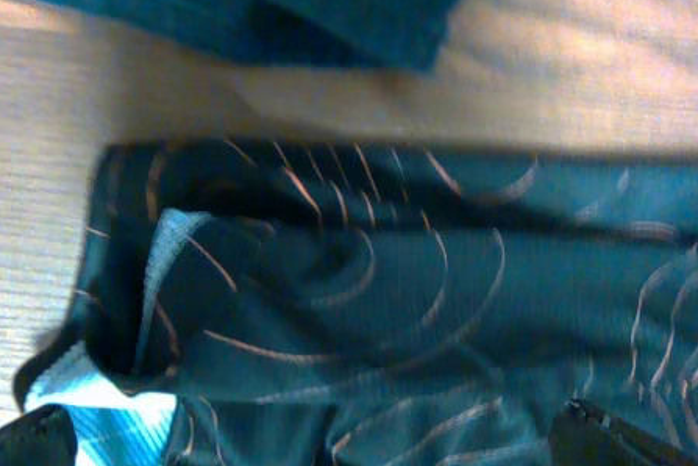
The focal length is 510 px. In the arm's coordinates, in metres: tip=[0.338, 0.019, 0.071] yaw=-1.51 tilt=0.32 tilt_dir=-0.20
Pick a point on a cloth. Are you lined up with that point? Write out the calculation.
Cloth: pixel (353, 304)
Going straight down, the gripper lands at: (293, 326)
Gap right in the image ≈ 0.019 m
Gap up in the image ≈ 0.006 m
Image right, in the arm's axes = (cos(yaw), sin(yaw)) = (cos(-1.51), sin(-1.51)) = (0.061, -0.998)
Image up, in the arm's axes = (-sin(yaw), cos(yaw)) = (0.998, 0.061)
Move = gap right × image right + gap up × image up = 0.019 × (0.061, -0.998) + 0.006 × (0.998, 0.061) = (0.007, -0.019) m
New position = tip + move = (0.338, 0.019) + (0.007, -0.019) = (0.345, 0.000) m
Length of the move = √(0.007² + (-0.019)²) = 0.02025 m
Lined up (within 0.02 m)? 0.02025 ≥ 0.02, so no
